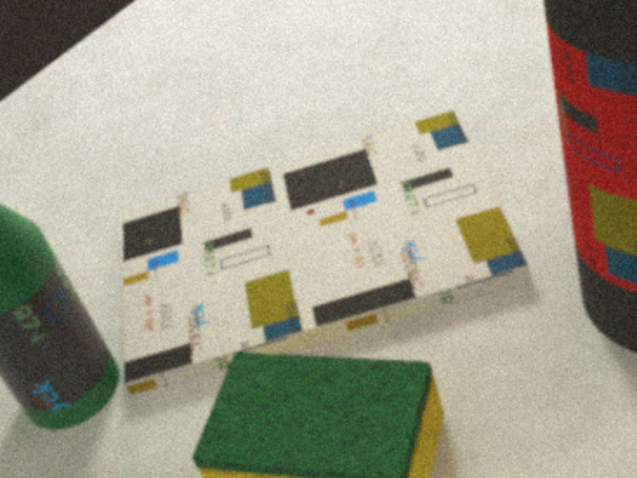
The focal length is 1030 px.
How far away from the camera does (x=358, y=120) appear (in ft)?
2.105

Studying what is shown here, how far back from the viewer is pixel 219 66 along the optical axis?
2.407 feet

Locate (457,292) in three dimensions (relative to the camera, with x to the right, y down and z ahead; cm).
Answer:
(6.7, 2.6, 50.4)

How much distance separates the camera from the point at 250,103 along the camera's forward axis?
27.07 inches

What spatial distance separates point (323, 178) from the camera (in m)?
0.591

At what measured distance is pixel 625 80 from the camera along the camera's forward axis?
362mm

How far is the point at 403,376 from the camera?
1.431ft

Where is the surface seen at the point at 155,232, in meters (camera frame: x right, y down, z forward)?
(-0.094, -0.004, 0.593)

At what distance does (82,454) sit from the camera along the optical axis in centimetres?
49.6

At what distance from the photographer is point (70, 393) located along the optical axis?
0.498 metres

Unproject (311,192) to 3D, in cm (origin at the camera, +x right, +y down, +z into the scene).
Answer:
(-0.4, -2.7, 58.4)

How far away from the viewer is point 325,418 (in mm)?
430
